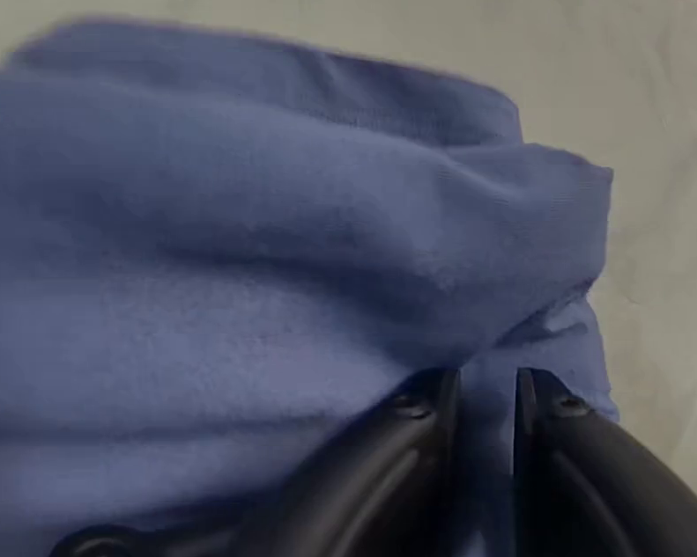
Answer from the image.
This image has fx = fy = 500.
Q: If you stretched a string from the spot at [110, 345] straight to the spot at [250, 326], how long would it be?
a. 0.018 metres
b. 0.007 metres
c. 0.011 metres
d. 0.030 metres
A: d. 0.030 metres
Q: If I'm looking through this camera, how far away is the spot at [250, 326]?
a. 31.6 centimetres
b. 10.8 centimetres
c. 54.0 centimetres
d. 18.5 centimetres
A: b. 10.8 centimetres
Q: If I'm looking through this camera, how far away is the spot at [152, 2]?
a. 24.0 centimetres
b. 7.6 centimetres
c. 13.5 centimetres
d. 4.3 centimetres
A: c. 13.5 centimetres
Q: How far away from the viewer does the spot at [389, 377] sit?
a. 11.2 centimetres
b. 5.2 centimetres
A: a. 11.2 centimetres
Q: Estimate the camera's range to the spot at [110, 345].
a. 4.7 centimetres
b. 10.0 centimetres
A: b. 10.0 centimetres
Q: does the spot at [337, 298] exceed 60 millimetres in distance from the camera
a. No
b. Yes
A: b. Yes
